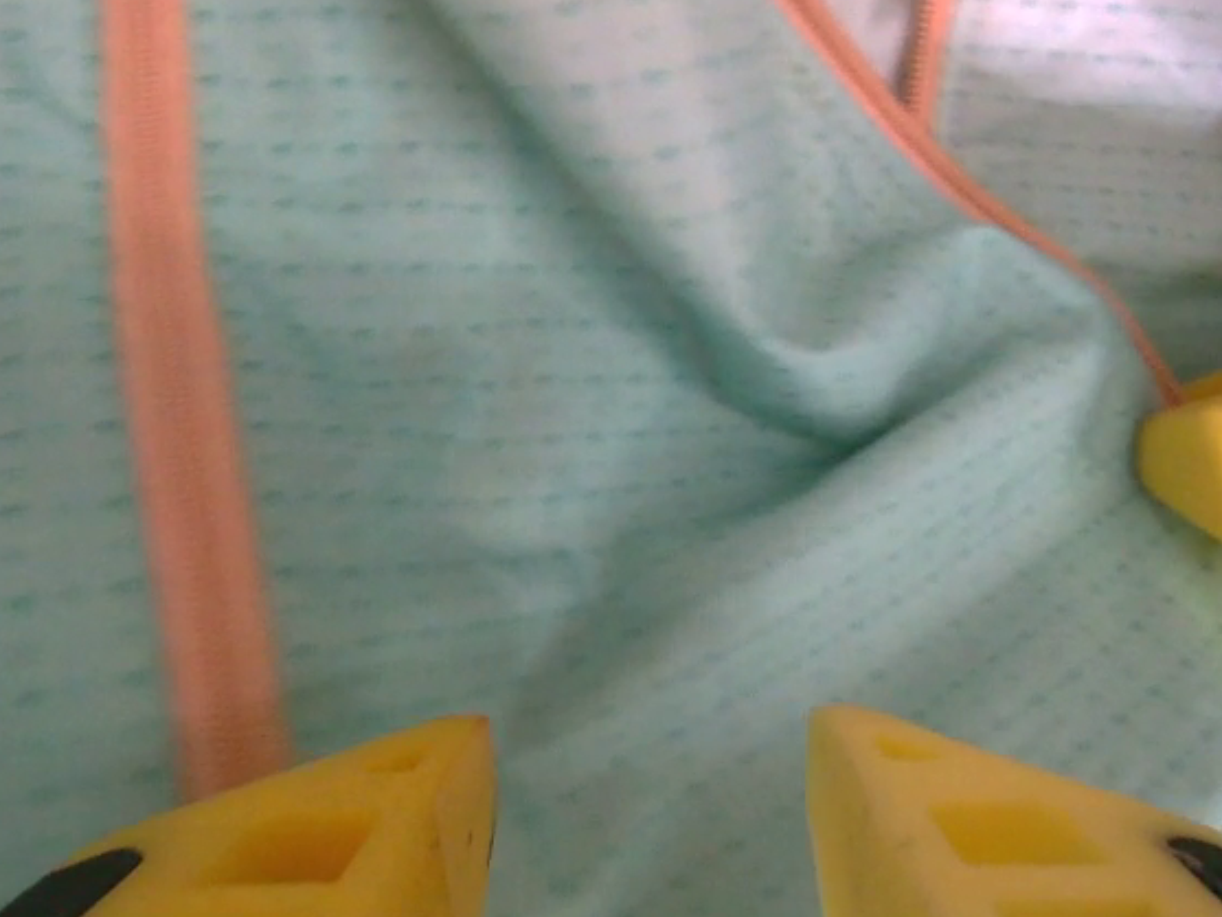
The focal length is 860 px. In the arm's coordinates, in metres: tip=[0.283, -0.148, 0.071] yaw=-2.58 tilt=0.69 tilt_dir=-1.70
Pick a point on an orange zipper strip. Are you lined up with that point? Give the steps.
Orange zipper strip: pixel (948, 176)
Spot straight below the gripper: (535, 686)
Error right in the picture: about 0.088 m
Error up in the picture: about 0.090 m
Picture right, in the arm's axes = (cos(yaw), sin(yaw)) = (cos(-2.58), sin(-2.58)) = (-0.846, -0.533)
Picture up, in the arm's axes = (-sin(yaw), cos(yaw)) = (0.533, -0.846)
Move = error right * picture right + error up * picture up = 0.088 * (-0.846, -0.533) + 0.090 * (0.533, -0.846) = (-0.026, -0.123) m
Target = tip + move = (0.283, -0.148) + (-0.026, -0.123) = (0.257, -0.271) m
Distance to move = sqrt((-0.026)^2 + (-0.123)^2) = 0.126 m
Lined up (within 0.02 m)? 0.126 >= 0.02, so no
